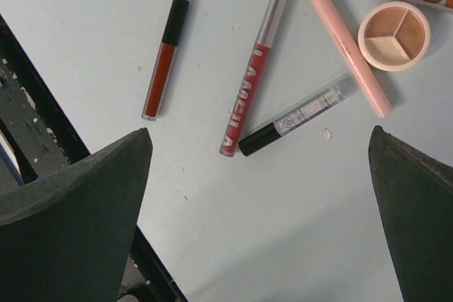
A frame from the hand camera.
<question>If the image were flipped horizontally, which would be further left, the round compact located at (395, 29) or the red gloss tube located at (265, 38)?</question>
<answer>the round compact</answer>
<question>Suppose someone mistakenly exchanged the positions of the round compact and the red gloss tube. Would the red gloss tube end up on the right or left of the round compact from this camera's view?</question>
<answer>right</answer>
